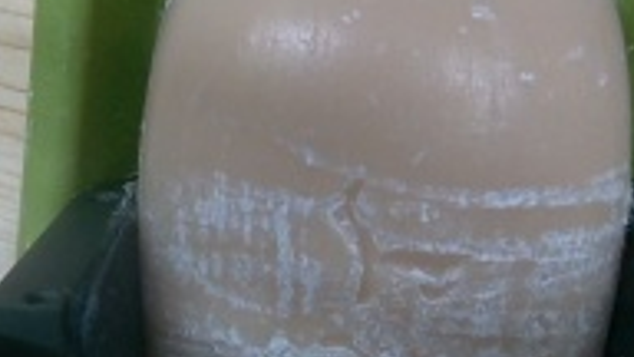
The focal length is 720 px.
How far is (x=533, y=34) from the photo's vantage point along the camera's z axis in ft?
0.230

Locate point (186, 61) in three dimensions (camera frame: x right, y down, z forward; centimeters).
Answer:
(-1.3, -1.2, 7.3)

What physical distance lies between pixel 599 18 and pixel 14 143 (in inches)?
3.67

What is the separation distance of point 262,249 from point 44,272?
2.2 centimetres

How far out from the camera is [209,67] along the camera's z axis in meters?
0.071

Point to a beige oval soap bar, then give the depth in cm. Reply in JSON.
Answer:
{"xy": [387, 206], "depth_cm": 7.1}

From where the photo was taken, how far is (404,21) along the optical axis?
2.65 inches

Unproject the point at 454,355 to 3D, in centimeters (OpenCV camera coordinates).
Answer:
(1.4, 1.9, 7.4)

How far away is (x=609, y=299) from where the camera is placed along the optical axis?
0.276 feet

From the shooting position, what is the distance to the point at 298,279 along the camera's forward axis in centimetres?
7.3

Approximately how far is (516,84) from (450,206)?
0.53 inches

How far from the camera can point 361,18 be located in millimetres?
67

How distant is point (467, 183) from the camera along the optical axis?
70mm

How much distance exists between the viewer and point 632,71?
0.111 meters
